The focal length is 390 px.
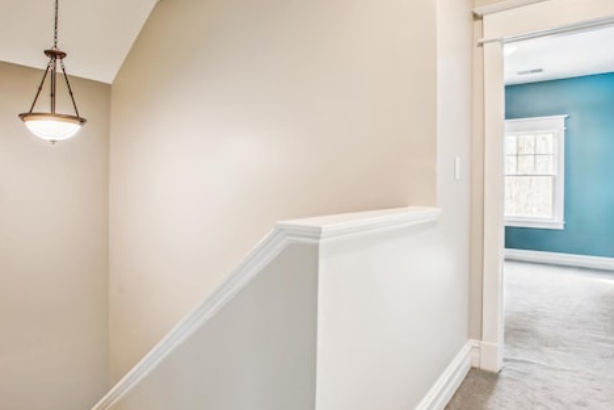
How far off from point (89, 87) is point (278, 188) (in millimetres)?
2464

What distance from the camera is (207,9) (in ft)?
9.95

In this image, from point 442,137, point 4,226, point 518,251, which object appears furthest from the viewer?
point 518,251

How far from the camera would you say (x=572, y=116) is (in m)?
5.95

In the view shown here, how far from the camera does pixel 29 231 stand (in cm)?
339

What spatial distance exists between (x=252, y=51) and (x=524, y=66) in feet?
13.8

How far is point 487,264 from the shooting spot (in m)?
2.59

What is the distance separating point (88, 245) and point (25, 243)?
0.57m

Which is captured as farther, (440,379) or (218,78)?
(218,78)

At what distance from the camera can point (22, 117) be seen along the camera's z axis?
7.48 ft

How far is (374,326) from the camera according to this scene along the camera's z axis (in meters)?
1.41

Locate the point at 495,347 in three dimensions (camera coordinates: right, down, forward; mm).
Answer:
(1155, 878, 2581)

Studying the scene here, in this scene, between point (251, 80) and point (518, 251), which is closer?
point (251, 80)

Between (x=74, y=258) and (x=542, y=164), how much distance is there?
6456 mm

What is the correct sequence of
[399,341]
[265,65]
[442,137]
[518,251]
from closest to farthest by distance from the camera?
1. [399,341]
2. [442,137]
3. [265,65]
4. [518,251]

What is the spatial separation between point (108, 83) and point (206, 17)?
150 centimetres

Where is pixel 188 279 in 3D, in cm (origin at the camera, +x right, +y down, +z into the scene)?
(-102, 63, 331)

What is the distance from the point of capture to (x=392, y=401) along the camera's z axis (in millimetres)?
1600

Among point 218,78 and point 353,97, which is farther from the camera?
point 218,78

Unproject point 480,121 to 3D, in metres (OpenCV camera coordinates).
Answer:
(1.11, -0.54, 2.61)

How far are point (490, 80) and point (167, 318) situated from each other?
312 cm

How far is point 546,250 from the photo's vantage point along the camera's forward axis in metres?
6.32

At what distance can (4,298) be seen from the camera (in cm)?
324
